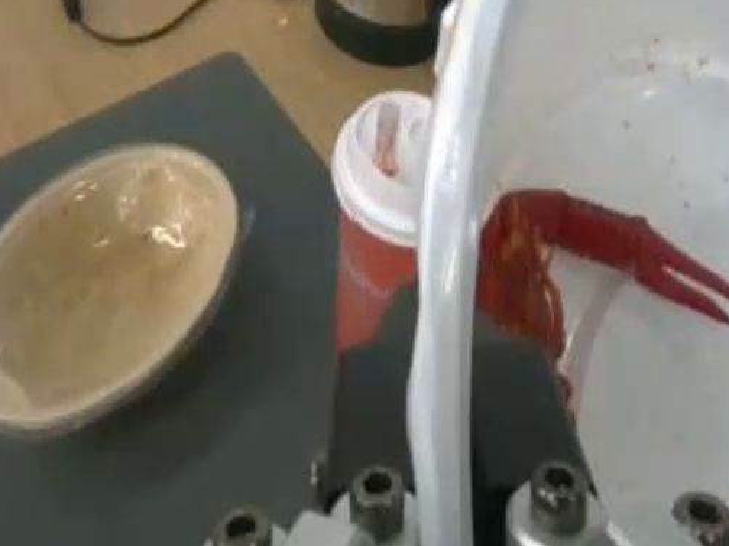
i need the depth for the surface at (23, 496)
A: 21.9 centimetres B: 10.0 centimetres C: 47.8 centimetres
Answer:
C: 47.8 centimetres
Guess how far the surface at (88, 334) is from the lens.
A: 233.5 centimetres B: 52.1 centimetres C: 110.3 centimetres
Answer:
B: 52.1 centimetres
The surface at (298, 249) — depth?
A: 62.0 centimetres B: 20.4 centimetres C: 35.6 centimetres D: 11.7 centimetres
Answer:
A: 62.0 centimetres
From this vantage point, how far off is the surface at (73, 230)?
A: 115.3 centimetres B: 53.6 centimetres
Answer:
B: 53.6 centimetres
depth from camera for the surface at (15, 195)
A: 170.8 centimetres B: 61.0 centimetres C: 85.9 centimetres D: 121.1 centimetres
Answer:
B: 61.0 centimetres
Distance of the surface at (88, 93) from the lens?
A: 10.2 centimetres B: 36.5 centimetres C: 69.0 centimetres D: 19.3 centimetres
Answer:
C: 69.0 centimetres
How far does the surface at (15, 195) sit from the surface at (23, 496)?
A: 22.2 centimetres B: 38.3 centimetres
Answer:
A: 22.2 centimetres
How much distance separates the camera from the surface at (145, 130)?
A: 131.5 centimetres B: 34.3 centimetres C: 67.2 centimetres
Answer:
C: 67.2 centimetres
